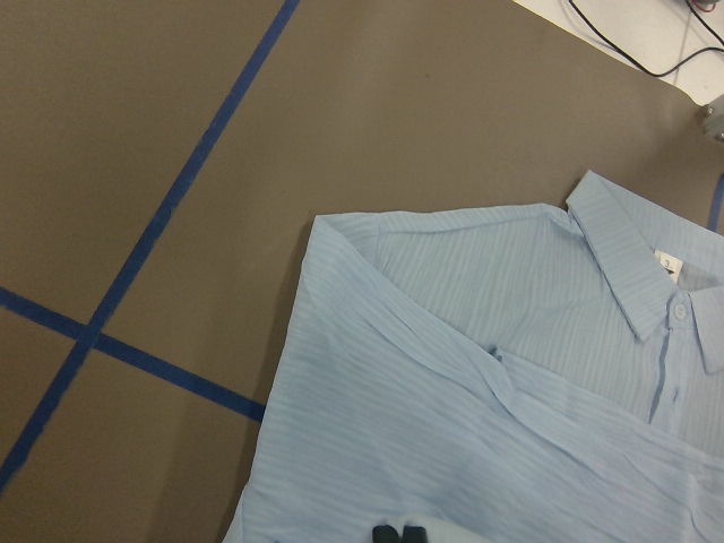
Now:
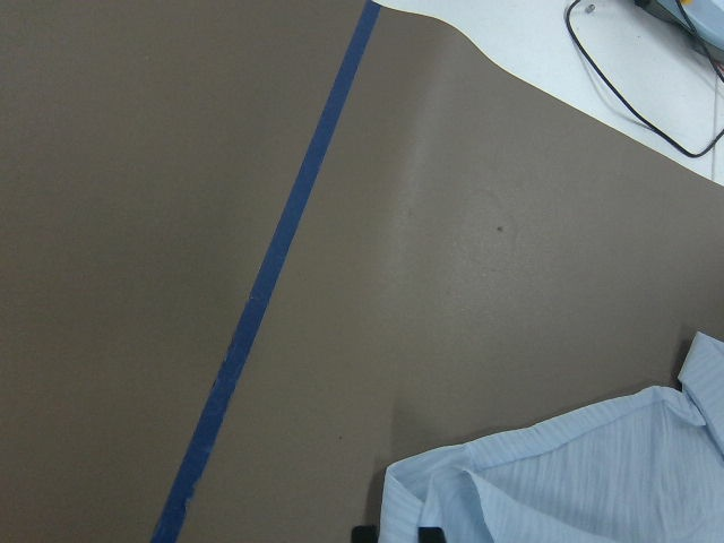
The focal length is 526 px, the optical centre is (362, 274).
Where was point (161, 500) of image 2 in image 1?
[157, 205]
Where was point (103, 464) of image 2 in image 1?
[123, 178]
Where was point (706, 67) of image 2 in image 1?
[680, 3]
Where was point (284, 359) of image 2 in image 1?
[249, 137]
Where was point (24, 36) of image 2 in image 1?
out of view
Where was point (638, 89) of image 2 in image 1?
[606, 16]
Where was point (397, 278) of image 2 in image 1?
[339, 99]
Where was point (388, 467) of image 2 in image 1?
[316, 216]
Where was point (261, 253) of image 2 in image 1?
[241, 70]
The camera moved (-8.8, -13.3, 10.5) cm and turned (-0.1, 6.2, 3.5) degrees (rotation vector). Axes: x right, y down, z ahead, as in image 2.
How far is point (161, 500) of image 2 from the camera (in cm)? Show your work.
Match in image 1: (157, 205)
Lens distortion: small
Without the rotation = (157, 205) rotated by (0.1, -6.2, -3.5) degrees = (84, 216)
Disparity in y = 216 − 500 = -284 px
Pixels from centre = 216 − 274 = -58 px
Depth = (focal length × move down − pixels from centre × move ahead) ÷ disparity = (526 × (-13.3) − (-58) × 10.5) ÷ (-284) = (-6995.8 − (-609)) ÷ (-284) = -6386.8 ÷ (-284) = 22.5 cm
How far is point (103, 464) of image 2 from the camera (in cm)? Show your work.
Match in image 1: (123, 178)
Lens distortion: small
Without the rotation = (123, 178) rotated by (0.1, -6.2, -3.5) degrees = (44, 189)
Disparity in y = 189 − 464 = -275 px
Pixels from centre = 189 − 274 = -85 px
Depth = (focal length × move down − pixels from centre × move ahead) ÷ disparity = (526 × (-13.3) − (-85) × 10.5) ÷ (-275) = (-6995.8 − (-892.5)) ÷ (-275) = -6103.3 ÷ (-275) = 22.2 cm
